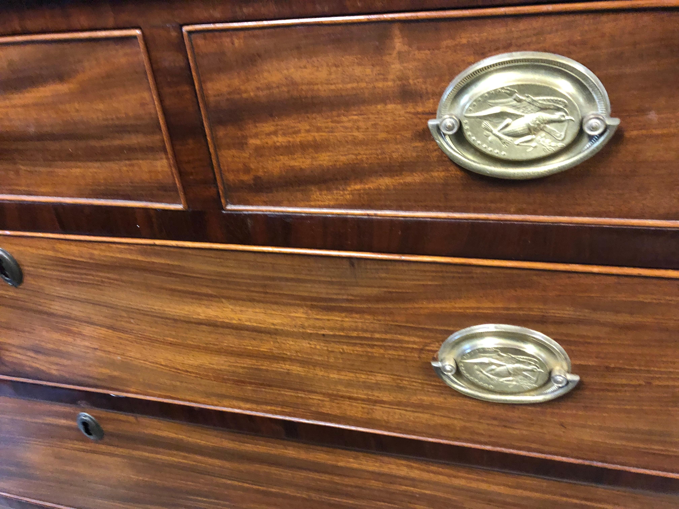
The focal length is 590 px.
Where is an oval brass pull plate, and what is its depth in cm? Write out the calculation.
Location: (523, 115)
Edges: (429, 123), (610, 108)
Span in pixels = √((610 − 429)² + (123 − 108)²) = 182 px
Real span ≈ 8.6 cm
Distance from the camera = focal length × real span / span in pixels = 590 × 8.6 / 182 = 27.9 cm
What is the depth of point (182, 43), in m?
0.306
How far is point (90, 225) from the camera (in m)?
0.377
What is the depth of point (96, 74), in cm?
32.5
